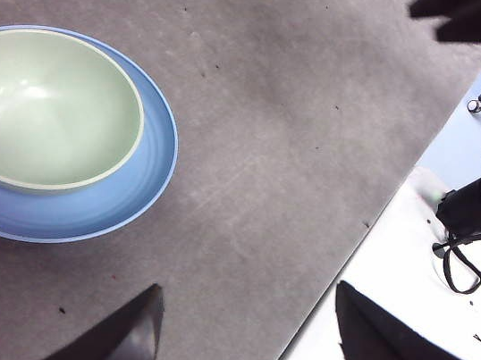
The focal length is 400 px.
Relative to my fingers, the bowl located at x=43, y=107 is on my left.
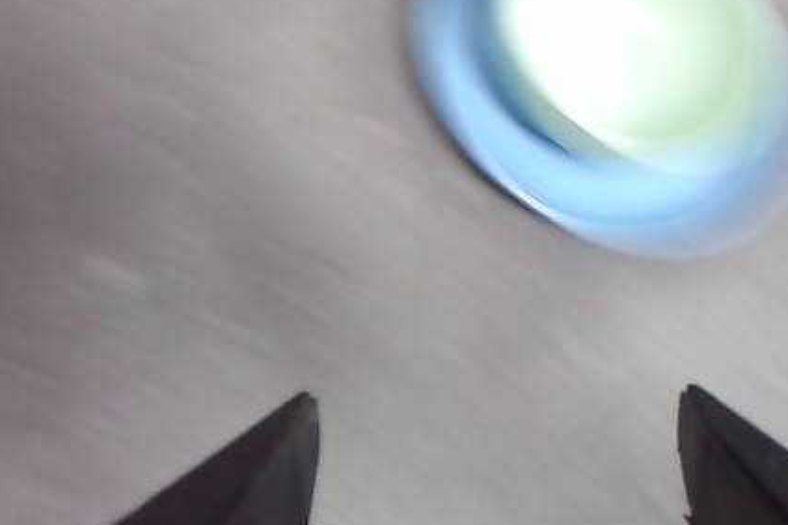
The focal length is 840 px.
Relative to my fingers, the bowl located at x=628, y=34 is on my right.
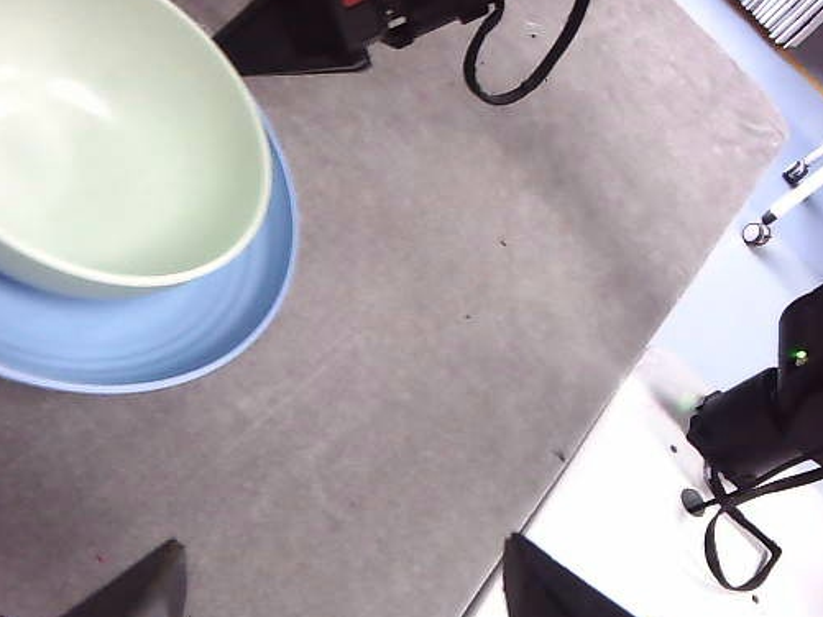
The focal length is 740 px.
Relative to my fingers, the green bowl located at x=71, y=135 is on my left.
